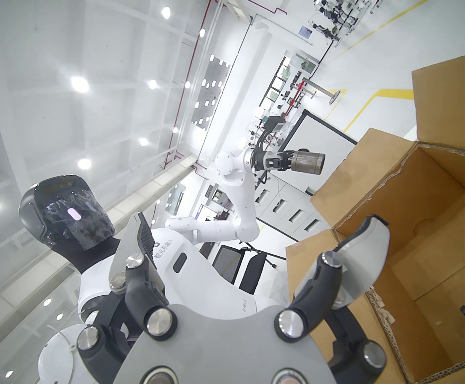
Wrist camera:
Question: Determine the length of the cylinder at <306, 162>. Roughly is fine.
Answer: Approximately 3 inches

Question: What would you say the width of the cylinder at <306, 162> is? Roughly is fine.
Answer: Approximately 2 inches

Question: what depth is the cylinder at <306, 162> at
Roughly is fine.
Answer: Approximately 17 inches

